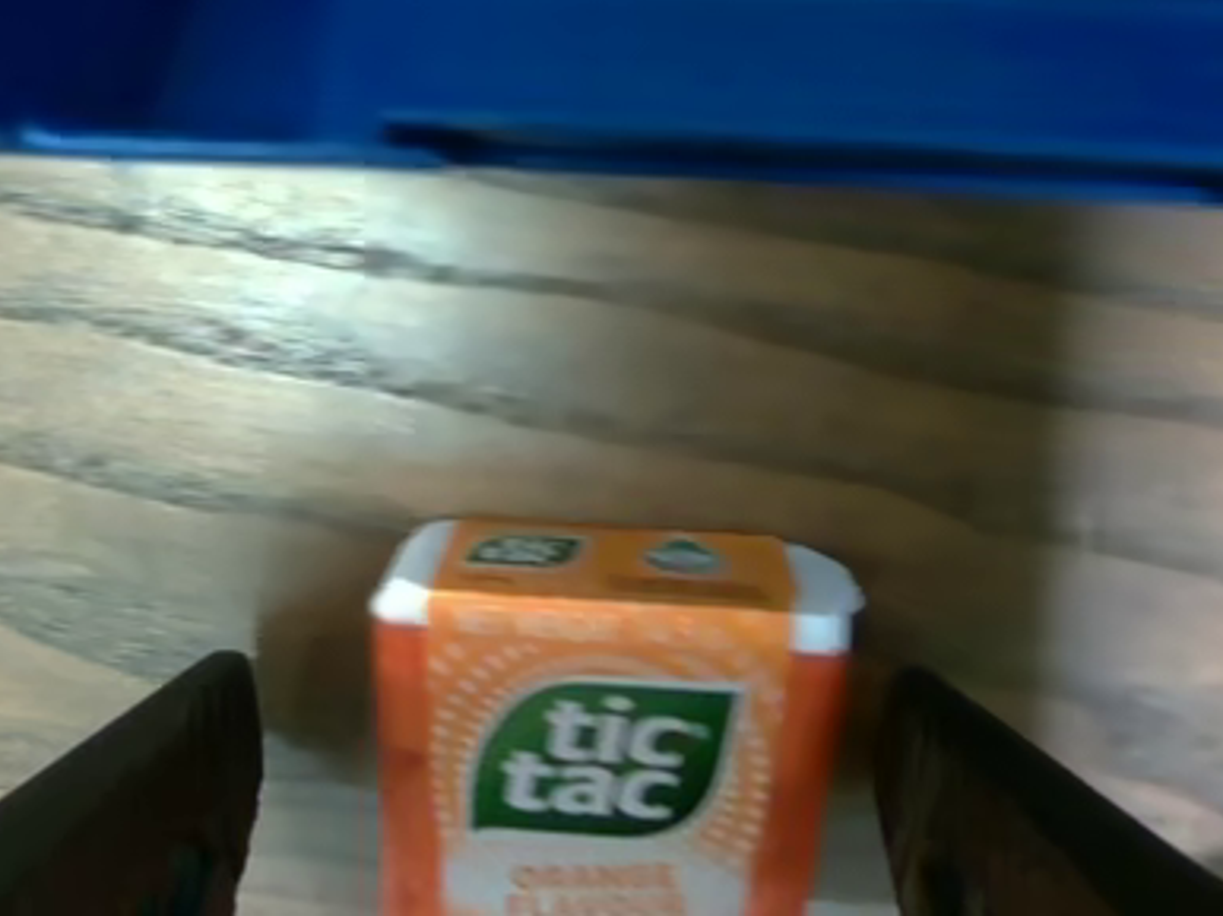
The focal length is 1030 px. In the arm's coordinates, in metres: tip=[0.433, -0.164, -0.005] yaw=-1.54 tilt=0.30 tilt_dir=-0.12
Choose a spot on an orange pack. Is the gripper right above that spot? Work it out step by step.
Orange pack: at (613, 660)
Going straight down, the gripper lands at: (547, 728)
Error right in the image ≈ 0.005 m
Error up in the image ≈ 0.013 m
Image right, in the arm's axes = (cos(yaw), sin(yaw)) = (cos(-1.54), sin(-1.54)) = (0.031, -1.000)
Image up, in the arm's axes = (-sin(yaw), cos(yaw)) = (1.000, 0.031)
Move = error right × image right + error up × image up = 0.005 × (0.031, -1.000) + 0.013 × (1.000, 0.031) = (0.013, -0.005) m
Target = tip + move = (0.433, -0.164) + (0.013, -0.005) = (0.446, -0.169) m
Distance to move = √(0.013² + (-0.005)²) = 0.014 m
Lined up (within 0.02 m)? 0.014 < 0.02, so yes
